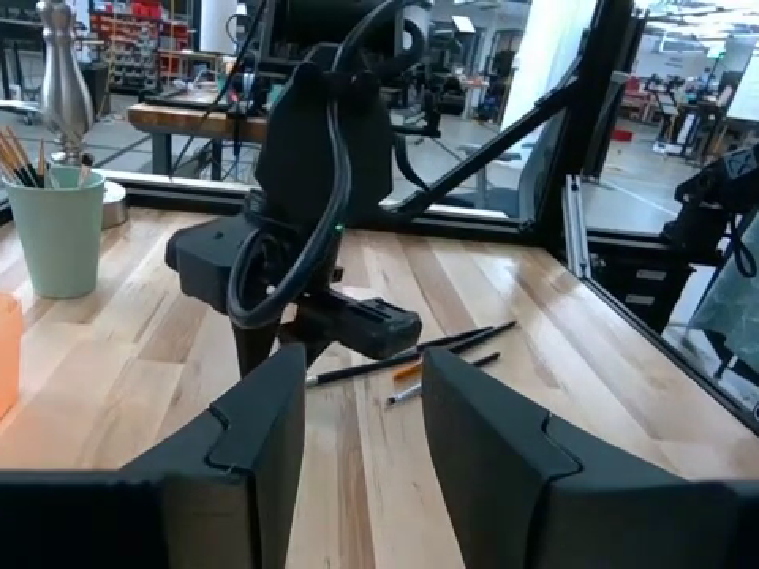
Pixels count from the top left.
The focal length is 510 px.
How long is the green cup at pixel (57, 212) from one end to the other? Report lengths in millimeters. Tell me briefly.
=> The object referred to as the green cup at pixel (57, 212) is roughly 121 mm long.
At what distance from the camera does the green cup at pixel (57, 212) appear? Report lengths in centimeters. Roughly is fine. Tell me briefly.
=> The camera is separated from the green cup at pixel (57, 212) by 43 cm.
